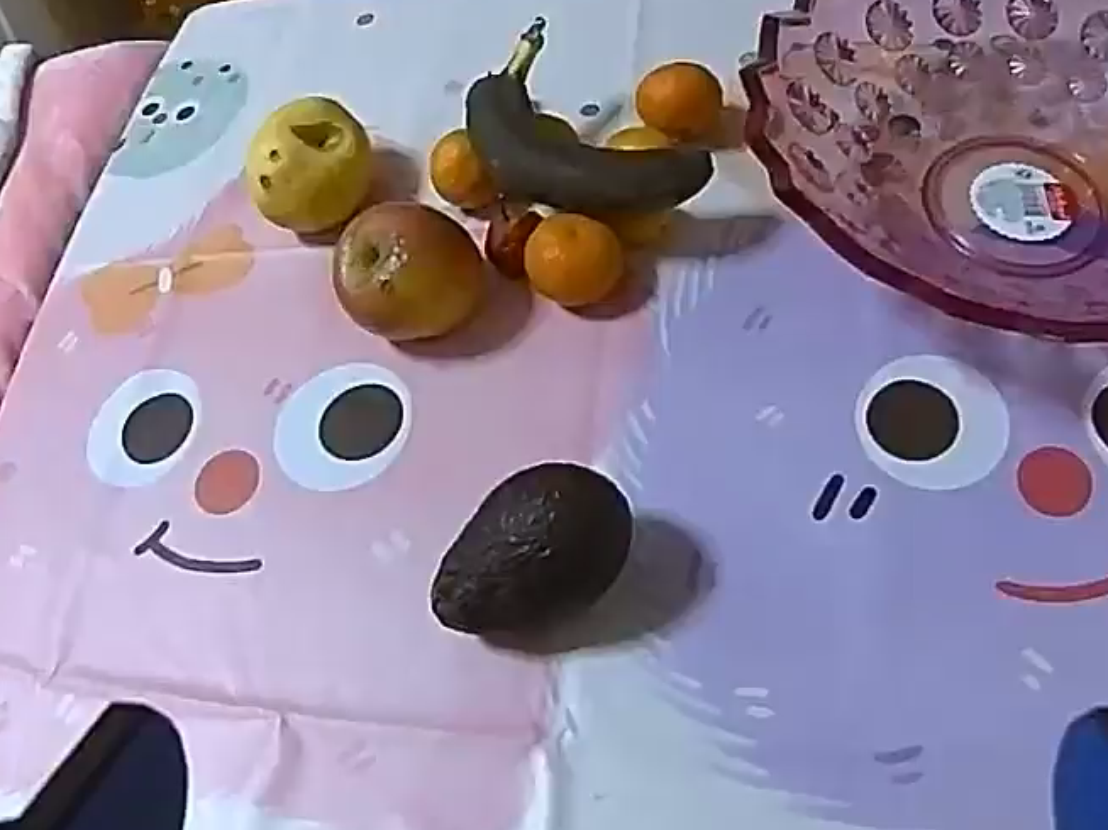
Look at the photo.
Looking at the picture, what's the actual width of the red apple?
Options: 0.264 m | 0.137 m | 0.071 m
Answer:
0.071 m
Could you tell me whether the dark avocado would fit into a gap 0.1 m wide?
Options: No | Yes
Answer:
Yes
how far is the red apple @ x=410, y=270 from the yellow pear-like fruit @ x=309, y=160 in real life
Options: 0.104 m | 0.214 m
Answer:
0.104 m
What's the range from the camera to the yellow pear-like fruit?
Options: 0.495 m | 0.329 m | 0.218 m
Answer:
0.495 m
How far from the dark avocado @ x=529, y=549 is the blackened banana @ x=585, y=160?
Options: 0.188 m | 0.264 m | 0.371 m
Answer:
0.188 m
